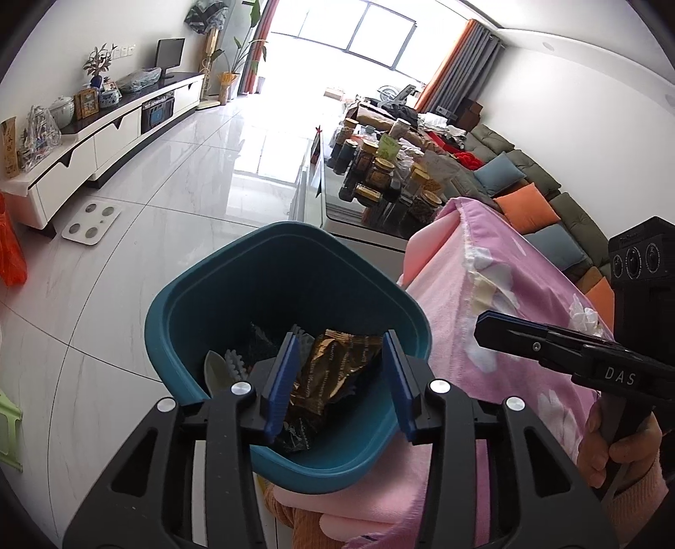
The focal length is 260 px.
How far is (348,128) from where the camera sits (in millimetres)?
1140

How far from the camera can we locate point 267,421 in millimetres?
65

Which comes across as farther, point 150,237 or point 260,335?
point 150,237

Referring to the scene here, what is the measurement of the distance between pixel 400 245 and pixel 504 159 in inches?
75.25

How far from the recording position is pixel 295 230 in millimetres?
248

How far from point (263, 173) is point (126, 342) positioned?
1.347m

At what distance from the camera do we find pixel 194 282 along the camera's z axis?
173 mm

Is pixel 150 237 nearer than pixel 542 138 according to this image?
Yes

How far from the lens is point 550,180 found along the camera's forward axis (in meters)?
1.571

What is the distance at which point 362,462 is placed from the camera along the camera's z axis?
13.0cm

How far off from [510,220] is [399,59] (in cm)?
387.7

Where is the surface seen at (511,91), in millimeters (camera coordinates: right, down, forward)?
(2138, -2253, 2132)

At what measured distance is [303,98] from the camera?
340.9 centimetres

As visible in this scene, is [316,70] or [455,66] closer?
[455,66]

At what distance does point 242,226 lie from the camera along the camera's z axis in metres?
1.214

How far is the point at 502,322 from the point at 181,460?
16.1 cm

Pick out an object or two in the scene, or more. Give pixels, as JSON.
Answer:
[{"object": "long white TV cabinet", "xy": [105, 138]}, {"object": "white bathroom scale", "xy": [90, 221]}, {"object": "small monitor", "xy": [170, 52]}, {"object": "white lidded jar", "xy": [63, 111]}]

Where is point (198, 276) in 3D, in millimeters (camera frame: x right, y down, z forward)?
(-109, 4, 176)
